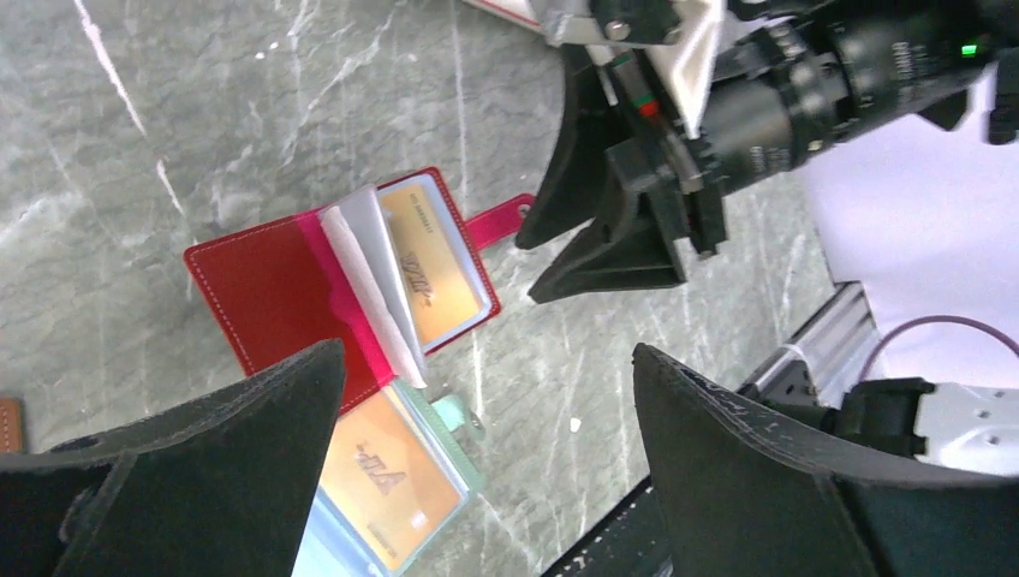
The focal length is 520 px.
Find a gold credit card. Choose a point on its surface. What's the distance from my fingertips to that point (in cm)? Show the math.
Where the fingertips would meet: at (486, 352), depth ~ 14.9 cm
Gold credit card: at (436, 279), depth ~ 30.4 cm
Forward = object depth - fingertip depth = 30.4 - 14.9 = 15.5 cm
Right of the fingertips ~ -3.6 cm
Down from the fingertips ~ -2.5 cm
Total distance = sqrt(forward**2 + right**2 + down**2) = sqrt(15.5**2 + (-3.6)**2 + (-2.5)**2) = 16.1 cm
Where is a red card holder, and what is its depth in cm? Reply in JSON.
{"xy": [267, 271], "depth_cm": 25.2}
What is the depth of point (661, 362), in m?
0.122
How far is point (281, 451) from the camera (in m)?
0.108
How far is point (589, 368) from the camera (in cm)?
38.8
